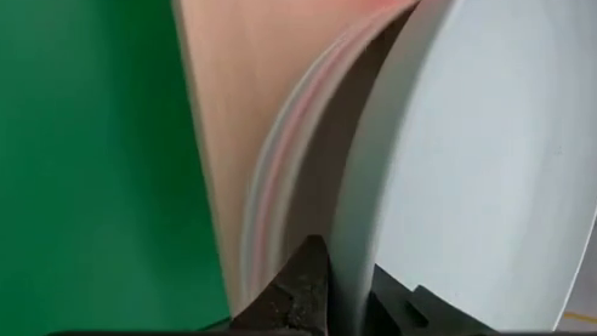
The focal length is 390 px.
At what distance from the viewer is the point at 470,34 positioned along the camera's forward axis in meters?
0.131

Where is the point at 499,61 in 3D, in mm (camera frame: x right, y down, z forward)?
(74, -39, 147)

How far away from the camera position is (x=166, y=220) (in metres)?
0.286

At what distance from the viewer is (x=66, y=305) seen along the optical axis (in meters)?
0.258

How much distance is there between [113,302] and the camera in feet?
0.897

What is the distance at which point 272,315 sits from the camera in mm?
63

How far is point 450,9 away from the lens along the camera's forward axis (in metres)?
0.083

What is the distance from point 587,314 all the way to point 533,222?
3.188m

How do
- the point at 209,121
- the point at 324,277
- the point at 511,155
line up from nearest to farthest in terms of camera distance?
the point at 324,277 < the point at 209,121 < the point at 511,155

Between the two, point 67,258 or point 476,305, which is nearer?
point 476,305

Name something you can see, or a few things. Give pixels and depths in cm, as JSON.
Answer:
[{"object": "pale blue-green plate", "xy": [506, 144], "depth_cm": 16.5}]

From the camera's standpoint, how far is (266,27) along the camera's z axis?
15.5 centimetres

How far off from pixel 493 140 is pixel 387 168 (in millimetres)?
101

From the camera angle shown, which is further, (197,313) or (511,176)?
(197,313)

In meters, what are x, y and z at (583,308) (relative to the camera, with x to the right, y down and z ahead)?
(1.864, 0.923, 2.572)

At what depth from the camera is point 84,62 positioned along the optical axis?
247mm

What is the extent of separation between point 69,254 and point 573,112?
0.978 ft
